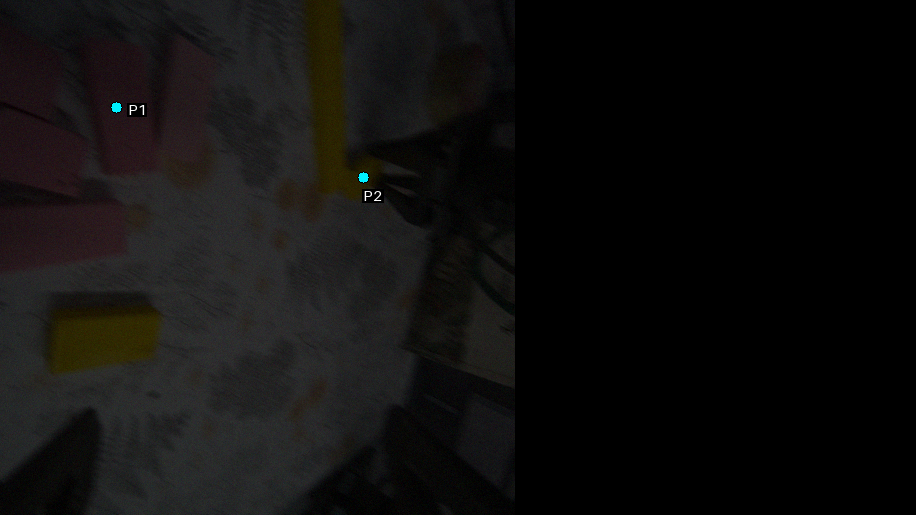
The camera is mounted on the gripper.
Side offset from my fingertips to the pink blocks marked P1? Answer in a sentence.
The lateral move that lines the hand up with the pink blocks marked P1 is 6.3 centimetres left.

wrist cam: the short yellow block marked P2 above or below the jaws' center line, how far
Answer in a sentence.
In the gripper's frame, the short yellow block marked P2 sits relative to its pointing line, up or down, at 1.7 centimetres up.

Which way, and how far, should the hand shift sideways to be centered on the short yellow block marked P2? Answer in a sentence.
The lateral shift required before the jaws line up with the short yellow block marked P2 is 13.6 centimetres right.

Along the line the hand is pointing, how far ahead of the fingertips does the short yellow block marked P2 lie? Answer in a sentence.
The fingertips would come level with the short yellow block marked P2 after a forward move of 25.2 centimetres.

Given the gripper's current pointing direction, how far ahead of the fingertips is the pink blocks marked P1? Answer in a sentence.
The approach depth from the fingertips to the pink blocks marked P1 is about 10.3 centimetres.

